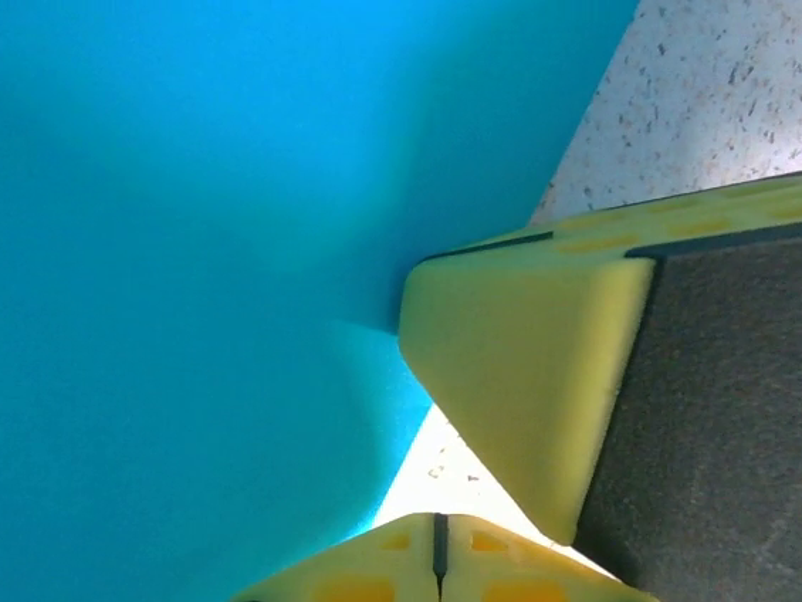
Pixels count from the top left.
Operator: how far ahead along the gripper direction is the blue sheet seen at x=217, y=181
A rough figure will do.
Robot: Estimated 8 mm.
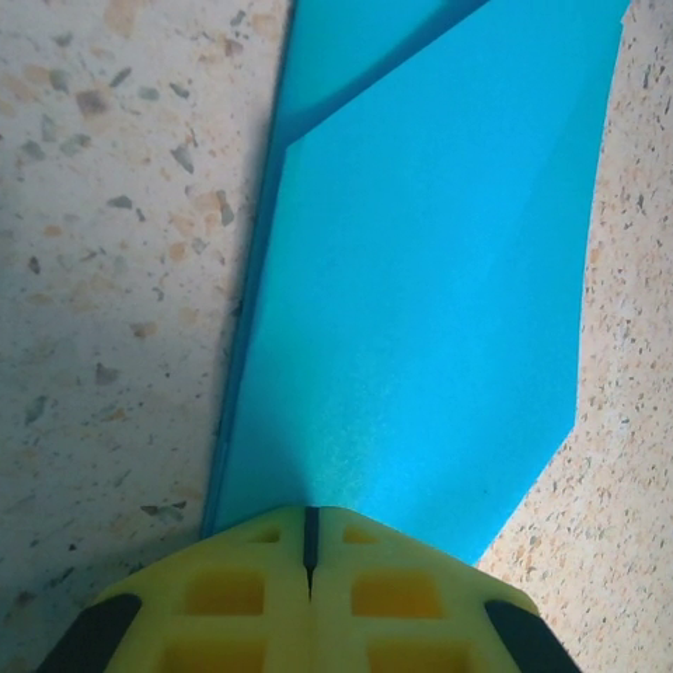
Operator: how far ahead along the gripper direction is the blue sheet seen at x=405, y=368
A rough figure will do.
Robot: Estimated 21 mm.
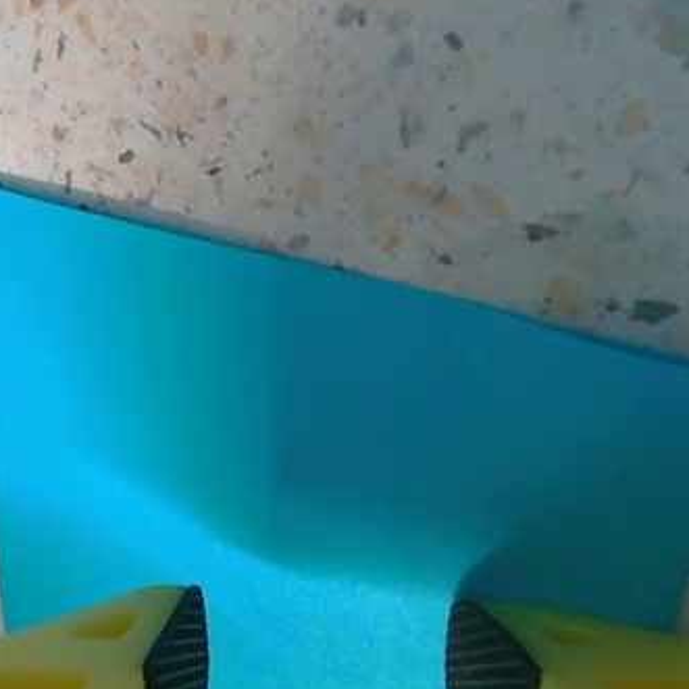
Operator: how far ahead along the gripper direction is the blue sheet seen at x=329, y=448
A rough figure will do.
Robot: Estimated 7 mm.
